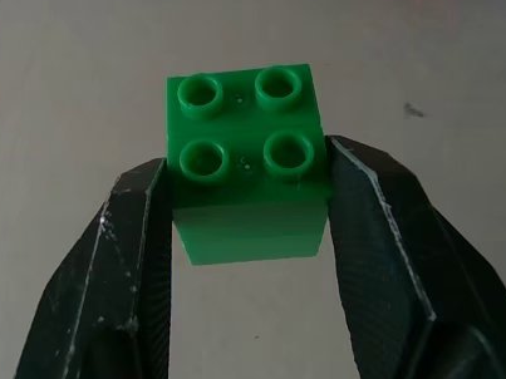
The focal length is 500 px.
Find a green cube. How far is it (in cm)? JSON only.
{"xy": [247, 165], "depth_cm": 9.7}
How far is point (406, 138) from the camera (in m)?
0.193
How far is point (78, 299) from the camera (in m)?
0.063
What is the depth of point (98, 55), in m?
0.238
